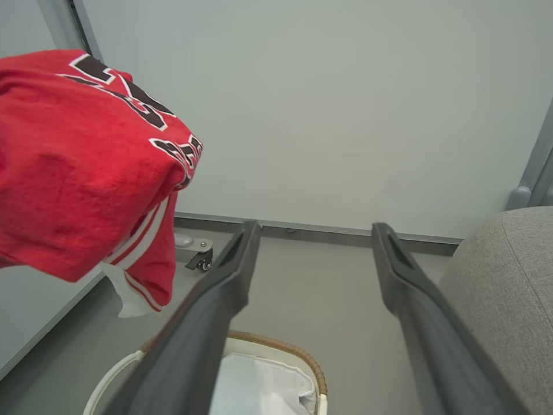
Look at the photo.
What's the camera depth reading for the jersey @ (51,167)? No need to be exact. Reply in plain English.
Answer:
I'd say 15 cm.
Guess how far point (530,81) is from the lens. No need to be exact. Reply in plain English.
Answer:
Depth: 45 cm.
Please report the distance between the lens and the basket @ (282,352). No need to be exact. Reply in plain English.
Answer:
Somewhere near 43 cm.
how far away is the basket @ (282,352) from the jersey @ (51,167)
No need to be exact. Reply in plain English.
Answer:
Roughly 39 cm.
How far does point (538,317) lie from the point of view of this shot? No need to be exact. Reply in plain English.
Answer:
That's 23 cm.
what depth is point (372,345) at
No need to be exact. Reply in plain English.
Answer:
Estimated at 55 cm.
what is distance of point (367,17) to the camera
No need to be exact. Reply in plain English.
Answer:
48 cm from the camera.
Range to point (486,208)? No need to be exact. Reply in plain English.
Answer:
Somewhere near 59 cm.
